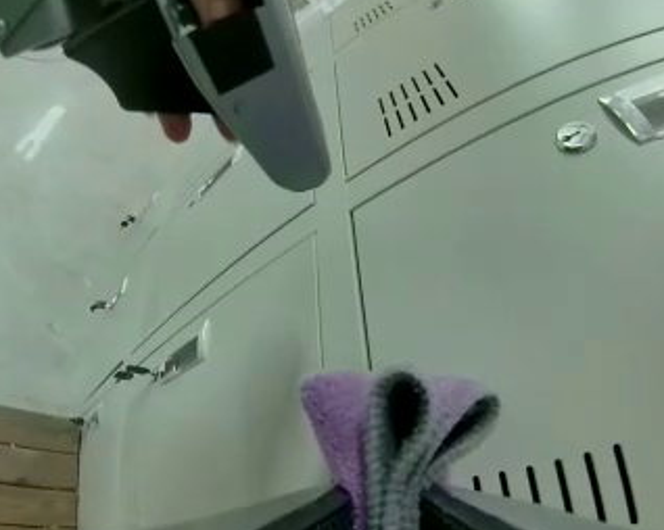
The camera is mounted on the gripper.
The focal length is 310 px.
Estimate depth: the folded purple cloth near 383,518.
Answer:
74mm
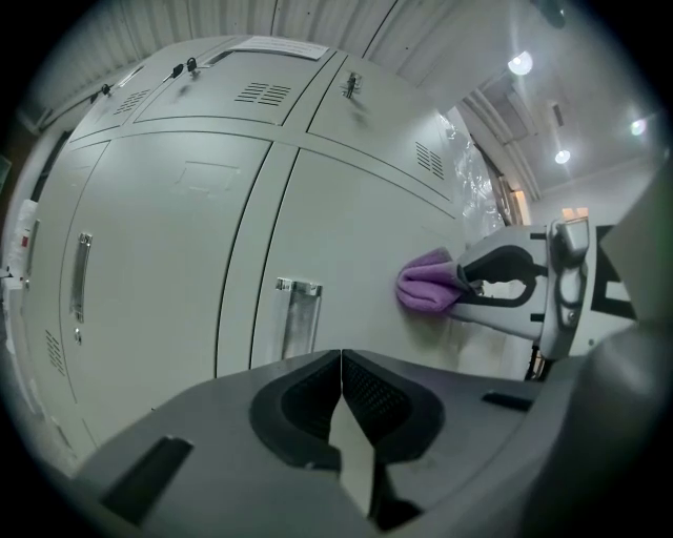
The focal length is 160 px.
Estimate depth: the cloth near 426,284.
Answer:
139mm
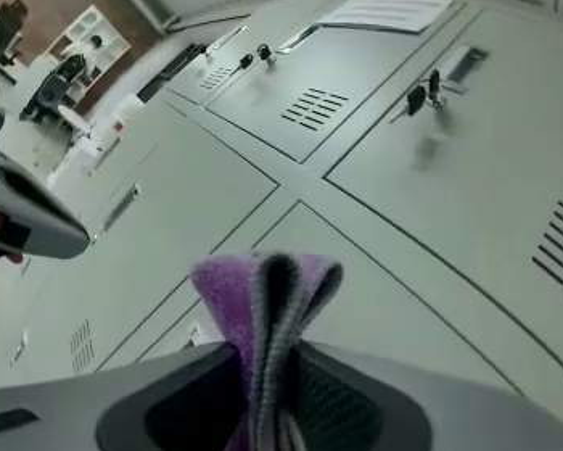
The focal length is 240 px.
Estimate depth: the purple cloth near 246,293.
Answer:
104mm
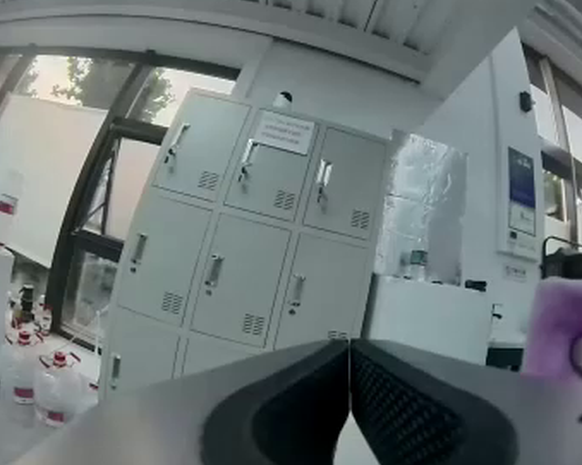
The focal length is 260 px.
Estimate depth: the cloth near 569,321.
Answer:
106mm
